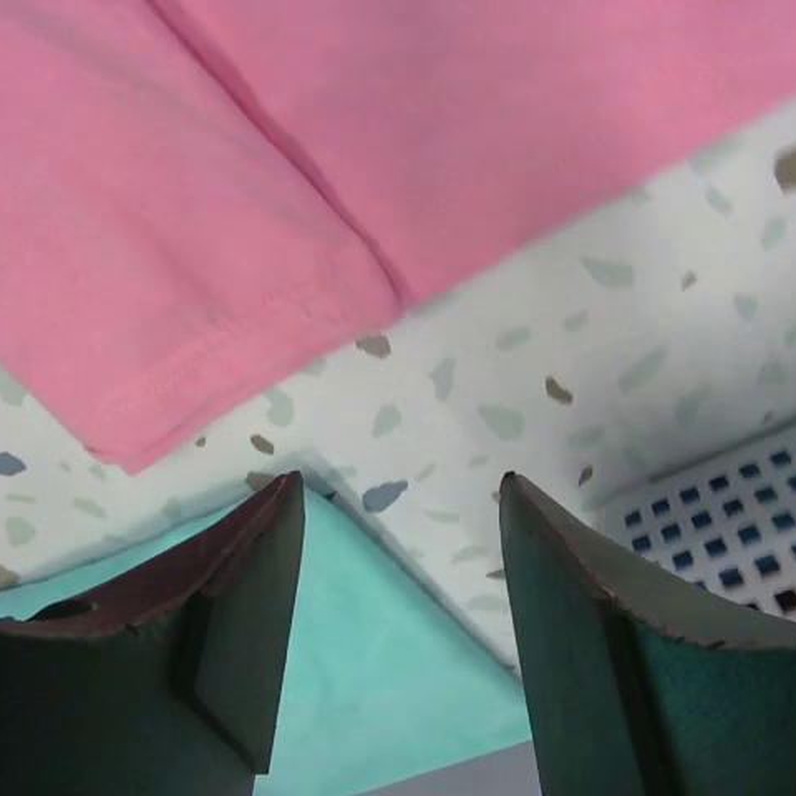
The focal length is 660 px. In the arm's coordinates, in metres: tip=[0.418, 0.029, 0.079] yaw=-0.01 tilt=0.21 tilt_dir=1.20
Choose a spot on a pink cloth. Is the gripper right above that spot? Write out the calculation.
Pink cloth: at (158, 199)
Where the gripper would land: (385, 327)
Error right in the image: about -0.060 m
Error up in the image: about 0.042 m
Image right, in the arm's axes = (cos(yaw), sin(yaw)) = (cos(-0.01), sin(-0.01)) = (1.000, -0.010)
Image up, in the arm's axes = (-sin(yaw), cos(yaw)) = (0.010, 1.000)
Move = error right * image right + error up * image up = -0.060 * (1.000, -0.010) + 0.042 * (0.010, 1.000) = (-0.060, 0.043) m
Target = tip + move = (0.418, 0.029) + (-0.060, 0.043) = (0.358, 0.072) m
Length of the move = sqrt((-0.060)^2 + 0.043^2) = 0.074 m
Lined up (within 0.02 m)? 0.074 >= 0.02, so no
